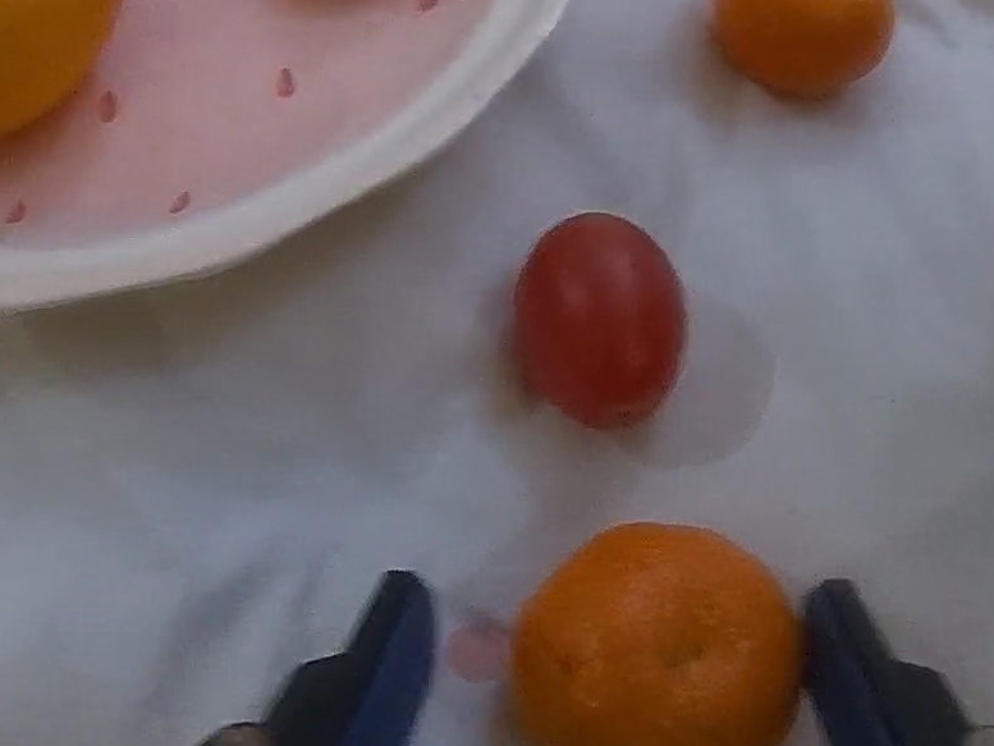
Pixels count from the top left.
Not the length, the width: how wide is the red tomato at pixel (599,321)?
=> approximately 30 mm
Estimate the distance from the camera to the white plate at pixel (484,85).
=> approximately 130 mm
Calculate the distance from the red tomato at pixel (599,321) to the mandarin at pixel (656,667).
=> approximately 57 mm
Along the viewing direction, how far away is the mandarin at pixel (656,667)?
=> approximately 103 mm
